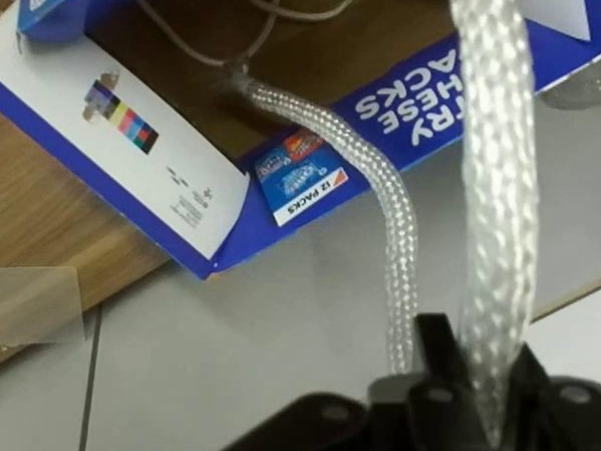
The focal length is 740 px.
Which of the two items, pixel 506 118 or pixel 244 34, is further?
pixel 244 34

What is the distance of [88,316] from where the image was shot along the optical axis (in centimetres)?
72.7

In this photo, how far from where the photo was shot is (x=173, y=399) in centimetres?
58.0

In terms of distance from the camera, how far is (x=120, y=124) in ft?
1.21

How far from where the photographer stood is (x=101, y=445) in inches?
23.22

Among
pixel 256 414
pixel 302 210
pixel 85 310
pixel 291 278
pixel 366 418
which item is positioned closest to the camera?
pixel 366 418

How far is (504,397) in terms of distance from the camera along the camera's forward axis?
142 millimetres

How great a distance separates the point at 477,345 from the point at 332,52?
1.500 feet

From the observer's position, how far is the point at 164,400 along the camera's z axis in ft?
1.93

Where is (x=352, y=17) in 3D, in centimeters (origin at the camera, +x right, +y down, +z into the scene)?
(4.0, -15.6, 56.0)

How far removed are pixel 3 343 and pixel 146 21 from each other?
34.8 centimetres

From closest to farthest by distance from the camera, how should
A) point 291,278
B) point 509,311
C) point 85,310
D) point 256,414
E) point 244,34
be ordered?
point 509,311 < point 256,414 < point 244,34 < point 291,278 < point 85,310

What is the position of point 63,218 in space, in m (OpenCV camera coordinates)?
(-0.201, -0.005, 0.637)

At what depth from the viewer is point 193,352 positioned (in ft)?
2.00

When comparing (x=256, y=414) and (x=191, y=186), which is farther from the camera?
(x=256, y=414)

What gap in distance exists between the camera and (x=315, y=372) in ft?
1.69

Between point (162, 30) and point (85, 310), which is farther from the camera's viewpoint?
point (85, 310)

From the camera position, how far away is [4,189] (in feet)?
2.02

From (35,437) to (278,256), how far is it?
267 millimetres

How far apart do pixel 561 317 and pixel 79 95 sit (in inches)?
11.68

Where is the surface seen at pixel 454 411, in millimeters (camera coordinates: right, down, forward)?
(25, 31, 119)

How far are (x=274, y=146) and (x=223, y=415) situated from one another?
0.699ft

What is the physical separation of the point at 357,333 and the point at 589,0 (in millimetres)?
274
